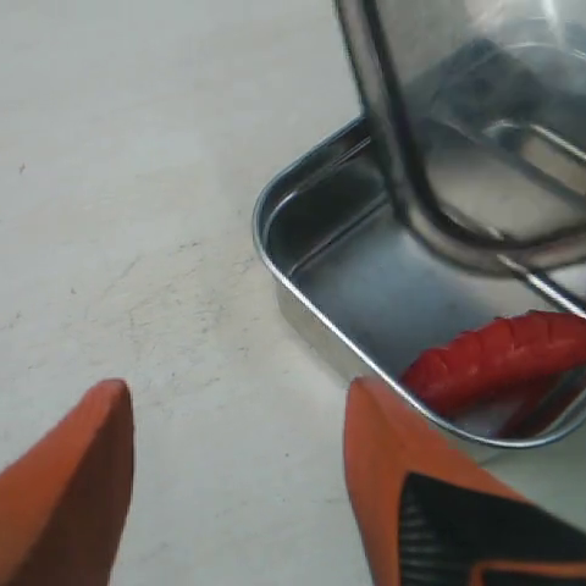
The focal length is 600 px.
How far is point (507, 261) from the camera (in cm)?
30.4
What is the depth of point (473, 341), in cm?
25.4
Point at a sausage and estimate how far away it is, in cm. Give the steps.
Pixel: (502, 357)
Endpoints: (487, 323), (515, 391)
Size in pixels = sqrt((515 - 487)^2 + (391 - 323)^2) = 74 px
Actual size: about 3.1 cm
Distance from the camera = focal length * actual size / size in pixels = 600 * 3.1 / 74 = 25.1 cm
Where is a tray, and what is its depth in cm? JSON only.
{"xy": [270, 220], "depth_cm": 26.9}
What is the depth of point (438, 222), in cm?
32.5
